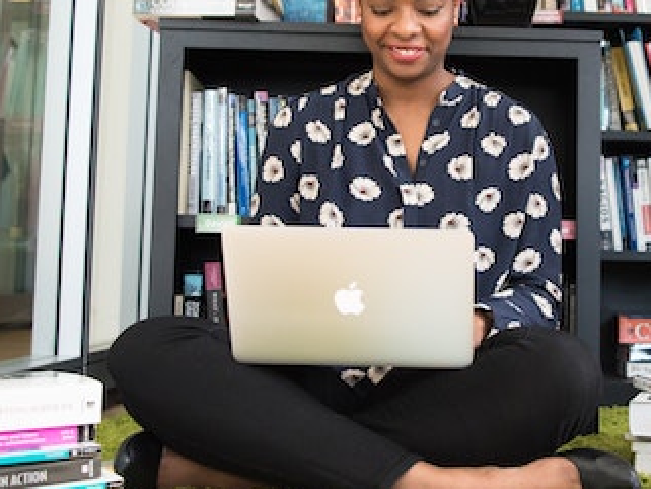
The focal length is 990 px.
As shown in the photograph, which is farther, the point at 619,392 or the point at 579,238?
the point at 619,392

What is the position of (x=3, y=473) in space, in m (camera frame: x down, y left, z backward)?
(0.26, 0.36, -1.17)

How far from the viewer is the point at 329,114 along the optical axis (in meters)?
1.67

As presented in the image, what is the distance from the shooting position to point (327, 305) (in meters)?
1.16

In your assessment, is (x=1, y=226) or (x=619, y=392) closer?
(x=619, y=392)

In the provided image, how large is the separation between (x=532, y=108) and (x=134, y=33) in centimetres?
124

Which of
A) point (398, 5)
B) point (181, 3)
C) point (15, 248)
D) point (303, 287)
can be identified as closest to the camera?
point (303, 287)

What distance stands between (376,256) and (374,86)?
616 mm

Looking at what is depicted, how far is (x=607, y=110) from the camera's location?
2736 mm

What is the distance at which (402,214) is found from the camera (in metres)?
1.60

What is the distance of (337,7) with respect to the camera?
2519 millimetres

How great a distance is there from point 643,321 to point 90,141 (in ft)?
5.12

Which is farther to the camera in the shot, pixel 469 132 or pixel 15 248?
pixel 15 248

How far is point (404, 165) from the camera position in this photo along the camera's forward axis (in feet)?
5.32

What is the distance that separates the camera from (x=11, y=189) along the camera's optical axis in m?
3.22

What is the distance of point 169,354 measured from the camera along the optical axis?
1362mm

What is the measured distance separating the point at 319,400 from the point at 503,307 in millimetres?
304

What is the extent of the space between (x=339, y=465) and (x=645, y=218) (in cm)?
176

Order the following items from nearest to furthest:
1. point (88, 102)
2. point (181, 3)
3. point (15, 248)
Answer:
point (181, 3)
point (88, 102)
point (15, 248)

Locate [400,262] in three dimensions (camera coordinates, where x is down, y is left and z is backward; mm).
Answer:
(21, -87, -1136)

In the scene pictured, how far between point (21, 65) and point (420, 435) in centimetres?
226

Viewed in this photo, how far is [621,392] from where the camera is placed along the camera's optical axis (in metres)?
2.59

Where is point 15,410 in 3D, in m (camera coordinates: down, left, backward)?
(0.19, 0.36, -1.19)
